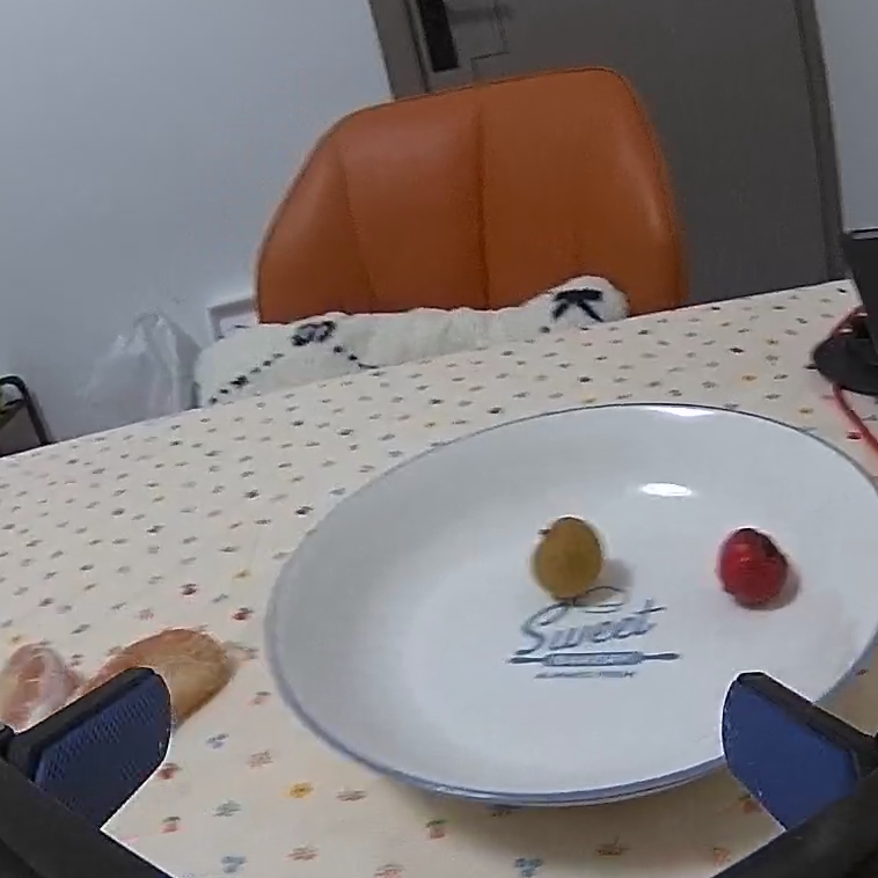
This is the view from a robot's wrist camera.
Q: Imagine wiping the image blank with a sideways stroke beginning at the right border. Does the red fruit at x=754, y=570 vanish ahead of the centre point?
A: yes
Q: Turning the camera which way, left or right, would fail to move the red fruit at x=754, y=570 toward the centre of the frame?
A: left
